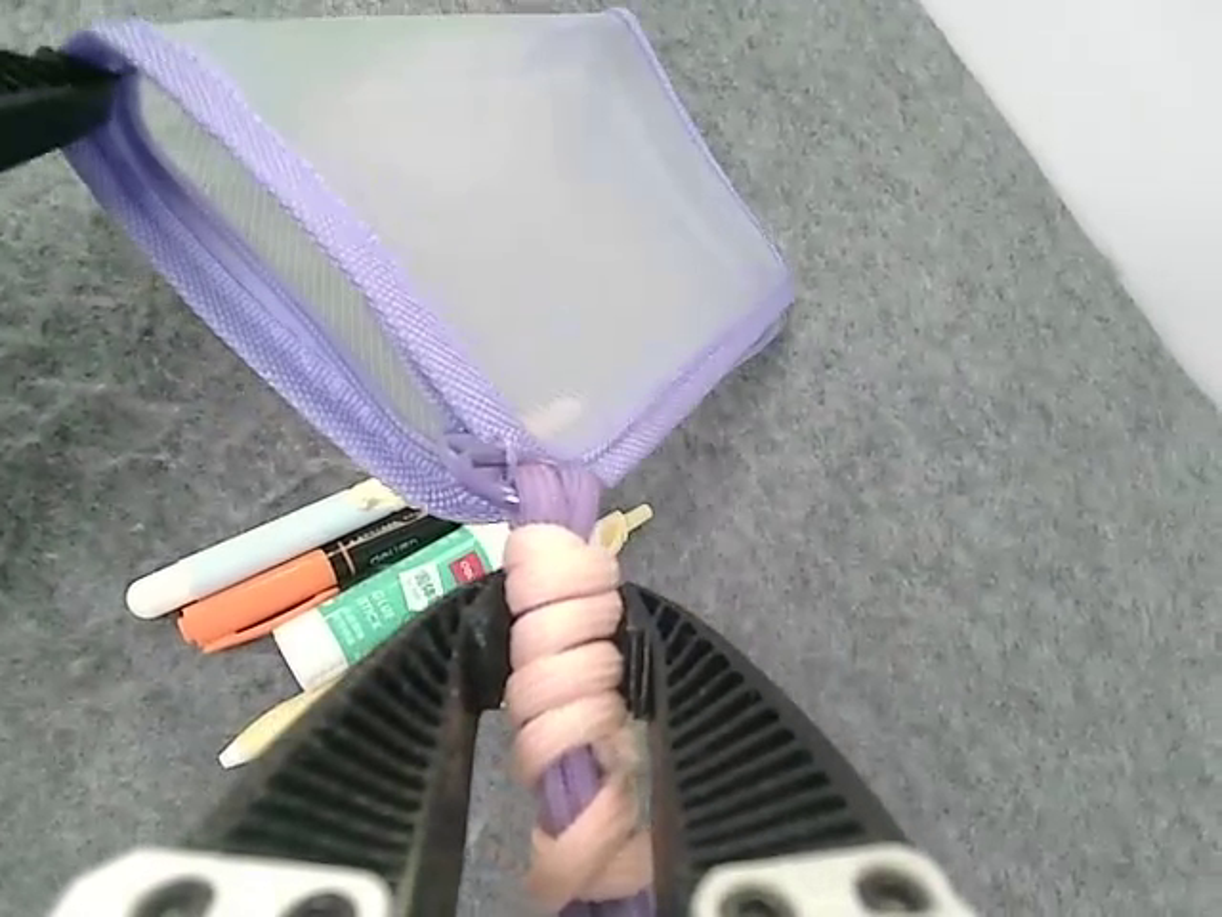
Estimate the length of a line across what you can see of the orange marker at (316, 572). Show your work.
Actual span: about 1.4 cm
Endpoints: (307, 552), (327, 597)
Apparent span = sqrt((327 - 307)^2 + (597 - 552)^2) = 49 px
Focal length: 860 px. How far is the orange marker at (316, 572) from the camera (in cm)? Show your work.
Depth = focal length * actual span / apparent span = 860 * 1.4 / 49 = 24.6 cm
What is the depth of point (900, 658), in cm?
32.1
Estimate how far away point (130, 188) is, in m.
0.16
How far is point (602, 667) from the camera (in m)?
0.11
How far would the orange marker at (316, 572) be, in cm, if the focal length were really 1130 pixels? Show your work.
Depth = focal length * actual span / apparent span = 1130 * 1.4 / 49 = 32.3 cm
